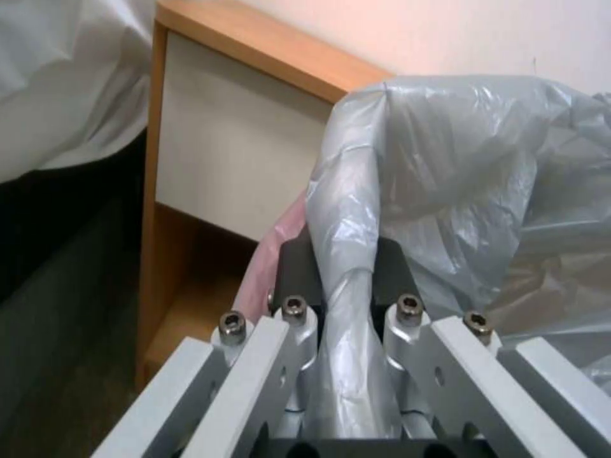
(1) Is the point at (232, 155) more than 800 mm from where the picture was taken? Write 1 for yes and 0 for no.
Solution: 0
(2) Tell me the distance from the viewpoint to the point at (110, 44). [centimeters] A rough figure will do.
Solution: The depth is 34 cm.
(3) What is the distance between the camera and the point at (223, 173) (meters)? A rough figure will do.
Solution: I'd say 0.35 m.
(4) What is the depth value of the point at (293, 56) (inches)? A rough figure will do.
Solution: The depth is 13 in.
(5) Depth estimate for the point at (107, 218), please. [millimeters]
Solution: Roughly 545 mm.
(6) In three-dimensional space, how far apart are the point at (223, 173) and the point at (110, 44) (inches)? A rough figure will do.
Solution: Approximately 6 in.
